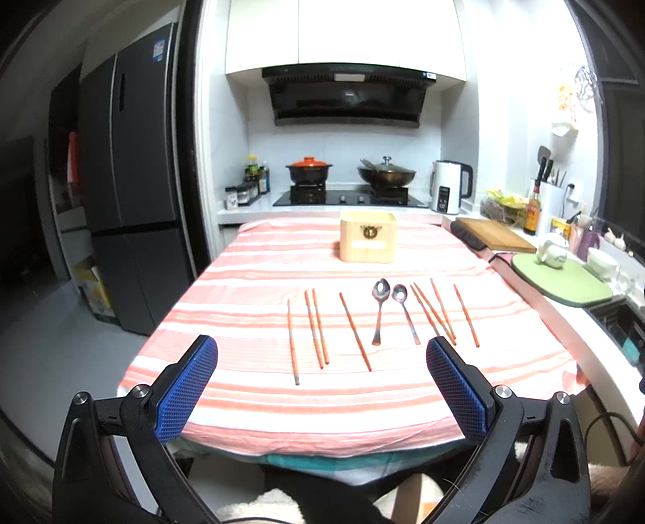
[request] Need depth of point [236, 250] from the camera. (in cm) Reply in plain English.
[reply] Looks like 81.2 centimeters.
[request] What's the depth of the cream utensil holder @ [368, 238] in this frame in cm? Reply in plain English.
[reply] Somewhere near 67.0 centimeters.
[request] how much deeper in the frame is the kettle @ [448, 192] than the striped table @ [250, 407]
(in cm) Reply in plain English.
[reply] Estimated 67.0 centimeters.
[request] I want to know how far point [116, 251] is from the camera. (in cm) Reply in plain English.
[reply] It's about 110.9 centimeters away.
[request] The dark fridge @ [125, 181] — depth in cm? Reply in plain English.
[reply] 93.5 centimeters.
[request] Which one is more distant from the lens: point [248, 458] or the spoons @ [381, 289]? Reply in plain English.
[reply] Looks like the spoons @ [381, 289].
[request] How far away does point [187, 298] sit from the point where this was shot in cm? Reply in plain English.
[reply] 54.4 centimeters or so.
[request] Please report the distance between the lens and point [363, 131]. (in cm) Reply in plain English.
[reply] Roughly 138.0 centimeters.
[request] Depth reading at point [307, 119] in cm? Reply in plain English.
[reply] Close to 135.9 centimeters.
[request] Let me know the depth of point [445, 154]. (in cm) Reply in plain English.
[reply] Around 132.2 centimeters.
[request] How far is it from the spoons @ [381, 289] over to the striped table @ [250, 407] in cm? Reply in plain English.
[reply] ~37.1 centimeters
